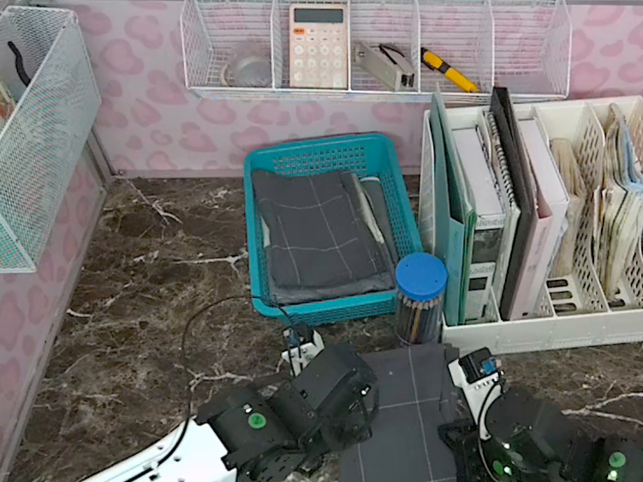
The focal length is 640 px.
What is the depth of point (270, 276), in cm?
98.4
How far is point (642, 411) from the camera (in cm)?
92.5
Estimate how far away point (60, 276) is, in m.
1.13
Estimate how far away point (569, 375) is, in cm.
96.4
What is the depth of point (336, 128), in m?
1.20
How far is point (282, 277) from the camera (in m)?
0.98
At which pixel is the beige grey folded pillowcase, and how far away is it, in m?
(372, 192), 1.156 m
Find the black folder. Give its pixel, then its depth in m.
(520, 172), 0.803 m
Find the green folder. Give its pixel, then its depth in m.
(459, 223), 0.750 m
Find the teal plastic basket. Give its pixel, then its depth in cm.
(282, 156), 114.0 cm
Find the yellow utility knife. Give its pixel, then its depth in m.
(435, 62), 1.007 m
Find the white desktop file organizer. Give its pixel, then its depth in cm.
(544, 218), 76.1 cm
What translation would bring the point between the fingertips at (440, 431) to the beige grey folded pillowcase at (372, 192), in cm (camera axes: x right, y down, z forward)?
-8.9, -31.8, 35.6
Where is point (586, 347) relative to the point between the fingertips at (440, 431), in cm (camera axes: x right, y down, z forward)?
24.3, -7.0, 18.6
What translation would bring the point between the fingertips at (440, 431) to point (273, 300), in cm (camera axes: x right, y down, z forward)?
-23.8, -14.3, 17.7
